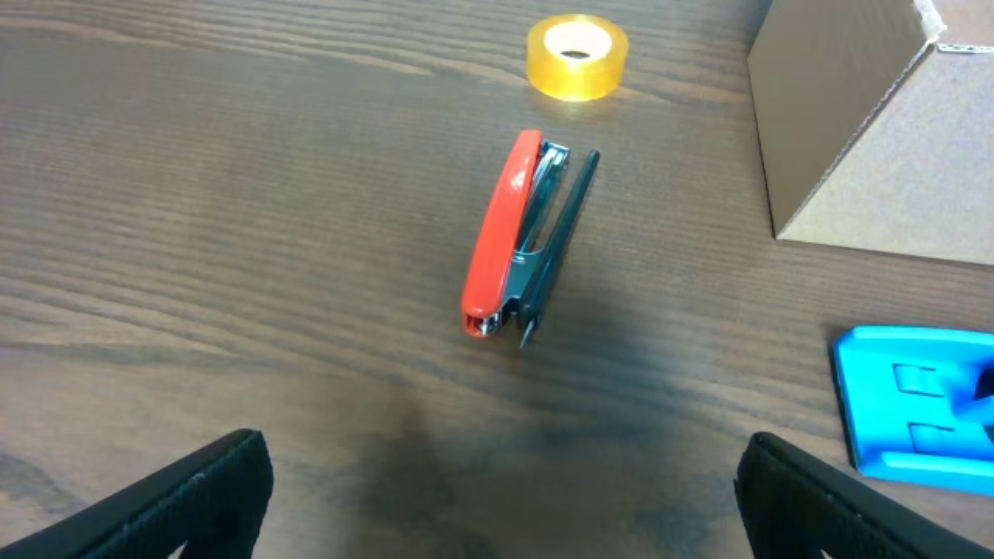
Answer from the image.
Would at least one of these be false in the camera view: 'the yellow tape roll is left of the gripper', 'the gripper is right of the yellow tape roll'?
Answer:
yes
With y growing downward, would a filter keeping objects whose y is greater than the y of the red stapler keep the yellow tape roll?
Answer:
no
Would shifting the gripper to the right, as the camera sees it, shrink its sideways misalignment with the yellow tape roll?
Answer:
yes
